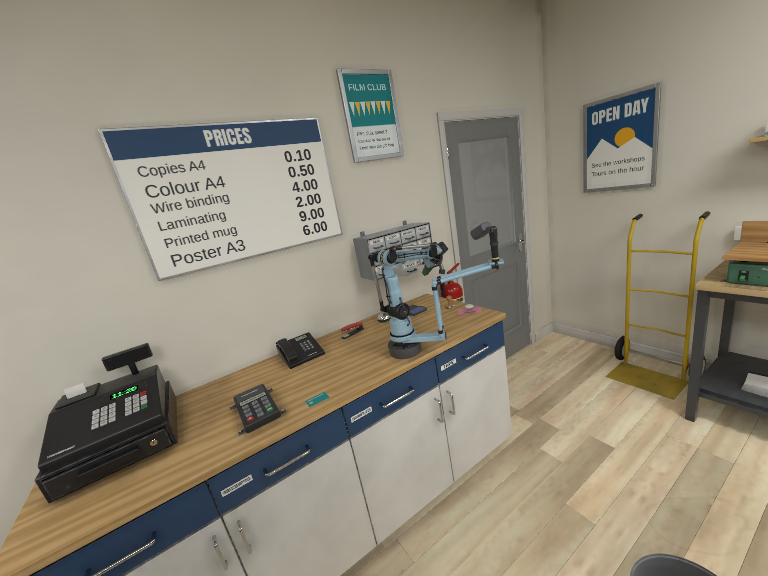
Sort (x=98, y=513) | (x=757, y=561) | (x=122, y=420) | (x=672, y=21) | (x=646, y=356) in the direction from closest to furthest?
(x=98, y=513) → (x=122, y=420) → (x=757, y=561) → (x=672, y=21) → (x=646, y=356)

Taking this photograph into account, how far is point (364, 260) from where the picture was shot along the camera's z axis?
1.89 metres

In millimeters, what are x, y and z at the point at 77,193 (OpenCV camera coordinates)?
(-1185, -365, 1263)

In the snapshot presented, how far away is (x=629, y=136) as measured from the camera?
2.29 m

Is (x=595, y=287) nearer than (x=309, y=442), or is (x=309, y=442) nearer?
(x=309, y=442)

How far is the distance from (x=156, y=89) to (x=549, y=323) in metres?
3.40

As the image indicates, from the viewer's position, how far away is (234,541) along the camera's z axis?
3.763 feet

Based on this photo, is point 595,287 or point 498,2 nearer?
point 498,2

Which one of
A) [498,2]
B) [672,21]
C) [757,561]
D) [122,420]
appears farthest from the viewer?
[498,2]

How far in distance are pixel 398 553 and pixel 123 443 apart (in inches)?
50.53

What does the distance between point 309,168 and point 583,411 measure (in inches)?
91.00

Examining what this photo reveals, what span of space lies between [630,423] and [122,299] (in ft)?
9.29

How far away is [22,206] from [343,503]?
167.5cm

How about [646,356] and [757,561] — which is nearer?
[757,561]

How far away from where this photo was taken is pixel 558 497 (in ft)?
5.49

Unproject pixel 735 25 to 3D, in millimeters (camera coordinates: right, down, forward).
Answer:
(1903, -1421, 1770)

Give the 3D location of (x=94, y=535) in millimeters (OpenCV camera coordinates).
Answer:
(-801, 685, 904)

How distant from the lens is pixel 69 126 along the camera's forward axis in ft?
4.02

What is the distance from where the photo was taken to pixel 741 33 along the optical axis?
1.76 meters

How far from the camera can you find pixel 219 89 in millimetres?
1463

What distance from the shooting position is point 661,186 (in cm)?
223.5

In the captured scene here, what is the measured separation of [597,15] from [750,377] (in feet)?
8.13

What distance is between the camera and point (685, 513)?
149.6 centimetres
